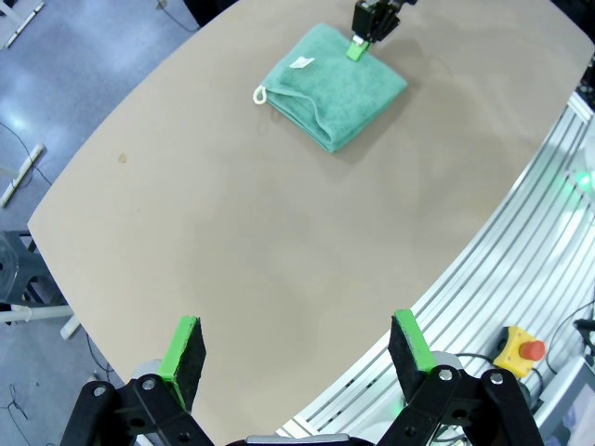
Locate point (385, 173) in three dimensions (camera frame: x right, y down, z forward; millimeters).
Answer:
(130, -81, 480)

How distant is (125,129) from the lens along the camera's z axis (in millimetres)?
535

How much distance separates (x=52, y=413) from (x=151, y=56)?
6.940 ft

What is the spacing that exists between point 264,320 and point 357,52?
0.430 metres

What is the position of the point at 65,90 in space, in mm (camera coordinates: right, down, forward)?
(-1440, -860, 1622)

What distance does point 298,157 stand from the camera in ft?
1.627

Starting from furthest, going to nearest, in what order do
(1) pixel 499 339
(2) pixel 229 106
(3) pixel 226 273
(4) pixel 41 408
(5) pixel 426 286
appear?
(4) pixel 41 408 → (1) pixel 499 339 → (2) pixel 229 106 → (3) pixel 226 273 → (5) pixel 426 286

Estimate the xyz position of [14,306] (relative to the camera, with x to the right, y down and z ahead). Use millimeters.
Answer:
(-1354, 372, 1174)

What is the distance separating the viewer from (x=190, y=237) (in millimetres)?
495

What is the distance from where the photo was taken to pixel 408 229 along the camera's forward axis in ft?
1.531

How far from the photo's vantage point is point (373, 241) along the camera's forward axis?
469mm

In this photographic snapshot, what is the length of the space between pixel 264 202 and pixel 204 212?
0.095 meters

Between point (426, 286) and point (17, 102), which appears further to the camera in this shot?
point (17, 102)

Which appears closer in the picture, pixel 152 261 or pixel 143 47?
pixel 152 261

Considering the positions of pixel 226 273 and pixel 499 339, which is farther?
pixel 499 339

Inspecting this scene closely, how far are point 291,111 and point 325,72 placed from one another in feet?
0.278

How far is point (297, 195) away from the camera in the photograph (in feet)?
1.602

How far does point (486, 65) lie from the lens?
0.489 meters

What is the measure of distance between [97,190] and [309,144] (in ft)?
1.241

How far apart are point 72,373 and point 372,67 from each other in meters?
1.866

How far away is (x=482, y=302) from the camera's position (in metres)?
0.571

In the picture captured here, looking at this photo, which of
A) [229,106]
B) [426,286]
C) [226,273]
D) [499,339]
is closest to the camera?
[426,286]

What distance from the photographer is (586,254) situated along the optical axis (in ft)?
1.816
